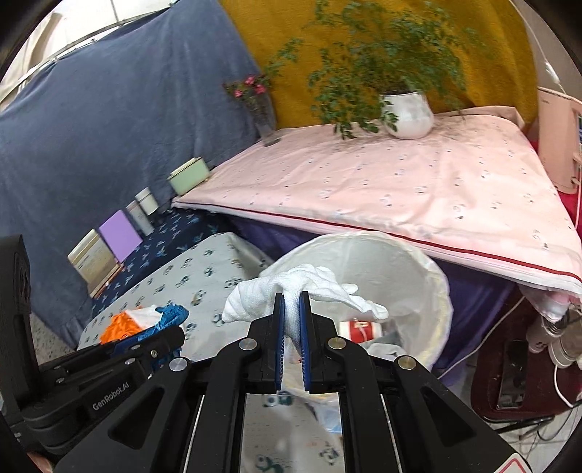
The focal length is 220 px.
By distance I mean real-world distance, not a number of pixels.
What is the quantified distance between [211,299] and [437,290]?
0.351m

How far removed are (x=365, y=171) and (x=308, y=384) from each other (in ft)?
1.567

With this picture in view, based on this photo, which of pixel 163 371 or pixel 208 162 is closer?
pixel 163 371

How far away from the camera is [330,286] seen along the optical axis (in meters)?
0.130

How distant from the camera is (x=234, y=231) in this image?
3.192ft

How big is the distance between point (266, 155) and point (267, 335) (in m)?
0.948

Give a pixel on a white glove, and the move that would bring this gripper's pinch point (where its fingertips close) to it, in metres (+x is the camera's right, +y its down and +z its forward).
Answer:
(309, 287), offset (0.009, -0.012, -0.001)

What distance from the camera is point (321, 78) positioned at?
1.529 feet

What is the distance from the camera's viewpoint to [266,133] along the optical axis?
3.520 feet

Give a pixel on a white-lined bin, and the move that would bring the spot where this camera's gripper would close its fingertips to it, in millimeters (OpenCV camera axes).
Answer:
[411, 277], offset (171, 10, 163)

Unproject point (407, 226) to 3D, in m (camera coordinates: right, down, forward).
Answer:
(0.158, -0.026, 0.283)

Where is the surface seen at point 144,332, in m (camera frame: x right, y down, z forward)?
(-0.123, 0.072, 0.148)

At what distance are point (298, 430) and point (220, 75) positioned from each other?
1396 mm

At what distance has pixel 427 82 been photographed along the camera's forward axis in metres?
0.335

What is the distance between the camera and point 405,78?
1.112 feet

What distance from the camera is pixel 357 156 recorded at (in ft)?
1.796

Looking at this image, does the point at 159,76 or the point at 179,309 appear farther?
the point at 159,76

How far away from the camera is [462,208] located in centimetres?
26.2

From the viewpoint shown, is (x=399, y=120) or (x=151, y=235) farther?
(x=151, y=235)
